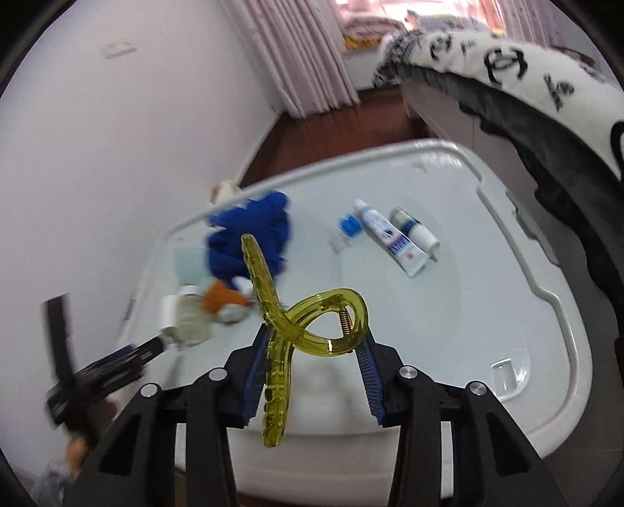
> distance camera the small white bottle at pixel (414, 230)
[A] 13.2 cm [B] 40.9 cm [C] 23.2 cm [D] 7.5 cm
[C]
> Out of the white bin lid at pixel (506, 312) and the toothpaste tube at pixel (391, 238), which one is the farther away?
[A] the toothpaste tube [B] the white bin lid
[A]
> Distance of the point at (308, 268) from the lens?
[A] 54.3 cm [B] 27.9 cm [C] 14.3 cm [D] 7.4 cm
[B]
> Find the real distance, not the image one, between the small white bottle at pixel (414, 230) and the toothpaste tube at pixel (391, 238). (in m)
0.027 m
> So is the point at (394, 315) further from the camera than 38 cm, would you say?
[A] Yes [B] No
[B]
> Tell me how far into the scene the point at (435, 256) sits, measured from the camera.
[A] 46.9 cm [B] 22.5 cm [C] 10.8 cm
[B]
